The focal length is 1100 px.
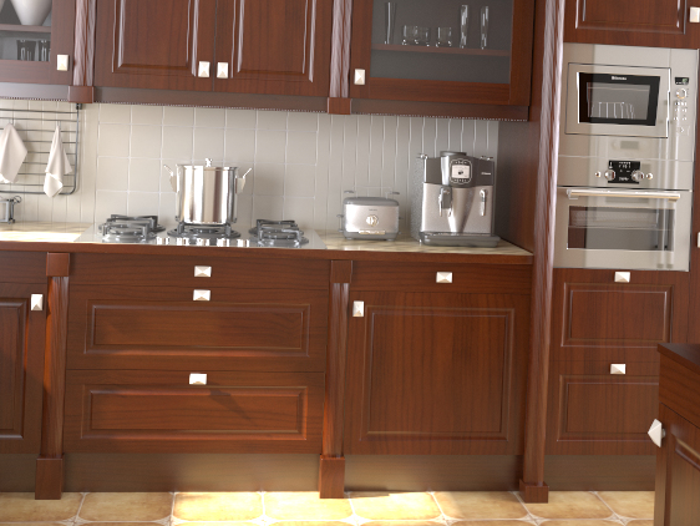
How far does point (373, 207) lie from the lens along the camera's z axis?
3873mm

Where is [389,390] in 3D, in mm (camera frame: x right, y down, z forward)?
(131, 418, 3734)

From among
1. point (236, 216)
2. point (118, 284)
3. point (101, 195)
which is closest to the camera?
point (118, 284)

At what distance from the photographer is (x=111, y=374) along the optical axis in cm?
362

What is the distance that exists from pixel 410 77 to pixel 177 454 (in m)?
1.46

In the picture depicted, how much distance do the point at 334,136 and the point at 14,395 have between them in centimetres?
146

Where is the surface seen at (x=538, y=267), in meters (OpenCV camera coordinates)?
(0.63, 0.01, 3.67)

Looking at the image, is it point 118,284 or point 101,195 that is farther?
point 101,195

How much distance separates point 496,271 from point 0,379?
164cm

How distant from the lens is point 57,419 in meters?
3.60

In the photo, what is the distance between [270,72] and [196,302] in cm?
80

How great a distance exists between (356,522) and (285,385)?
0.49m

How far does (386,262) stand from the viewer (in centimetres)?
367

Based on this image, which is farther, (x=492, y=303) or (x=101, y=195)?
(x=101, y=195)

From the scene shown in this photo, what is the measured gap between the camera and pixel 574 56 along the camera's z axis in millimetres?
3659

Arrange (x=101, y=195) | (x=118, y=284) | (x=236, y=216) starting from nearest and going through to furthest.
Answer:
1. (x=118, y=284)
2. (x=236, y=216)
3. (x=101, y=195)

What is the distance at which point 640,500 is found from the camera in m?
3.81

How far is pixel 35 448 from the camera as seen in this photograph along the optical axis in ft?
11.9

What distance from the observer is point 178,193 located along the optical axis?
12.5ft

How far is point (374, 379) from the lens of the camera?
3.72 meters

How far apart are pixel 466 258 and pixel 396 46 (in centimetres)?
75

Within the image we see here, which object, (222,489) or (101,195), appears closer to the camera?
(222,489)

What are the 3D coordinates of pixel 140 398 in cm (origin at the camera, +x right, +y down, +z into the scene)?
(-67, 43, 364)
